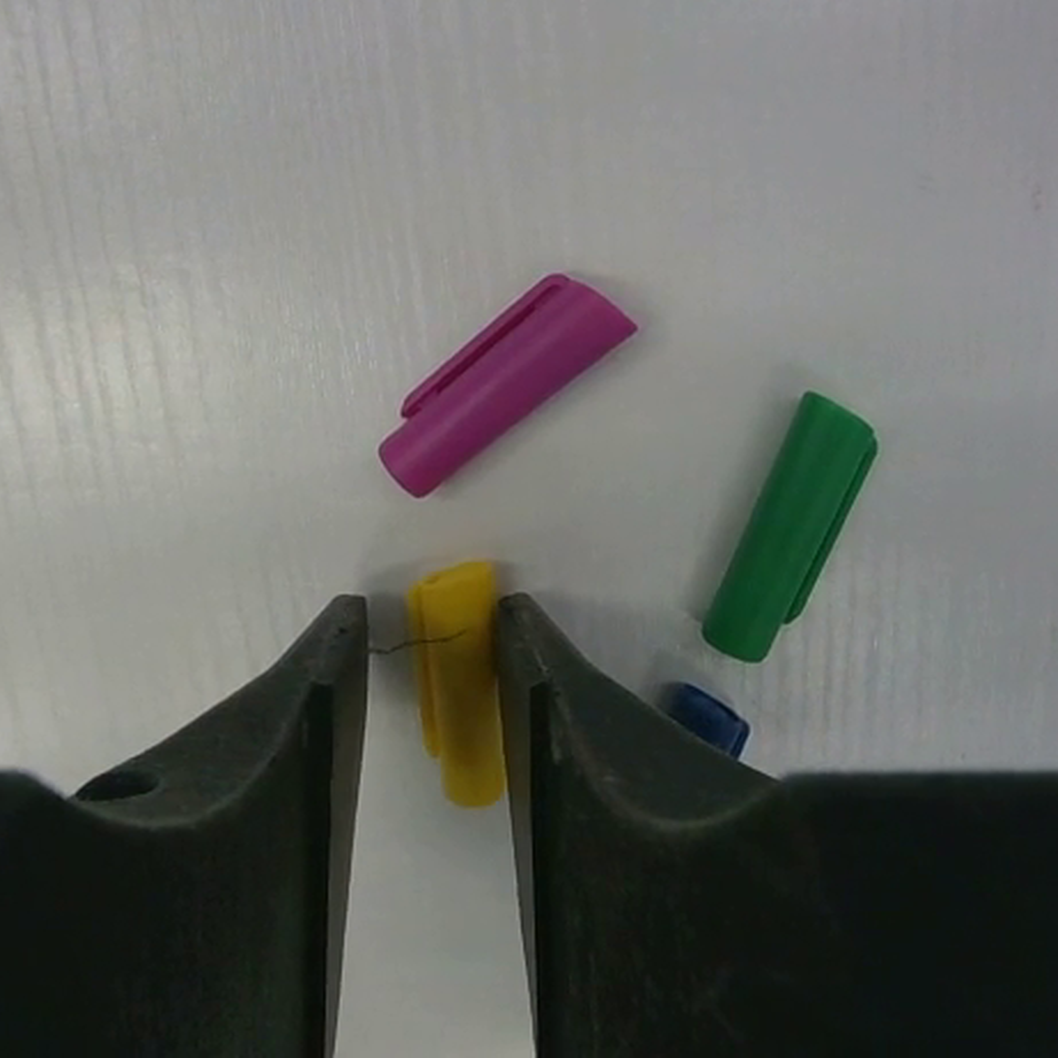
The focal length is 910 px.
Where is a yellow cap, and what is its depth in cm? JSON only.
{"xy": [450, 604], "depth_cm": 14.5}
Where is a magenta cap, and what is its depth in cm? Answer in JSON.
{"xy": [563, 324], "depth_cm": 12.9}
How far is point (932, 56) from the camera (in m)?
0.12
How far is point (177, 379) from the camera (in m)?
0.15
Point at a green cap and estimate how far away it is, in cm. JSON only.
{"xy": [827, 450], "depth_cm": 13.0}
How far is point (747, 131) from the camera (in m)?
0.13
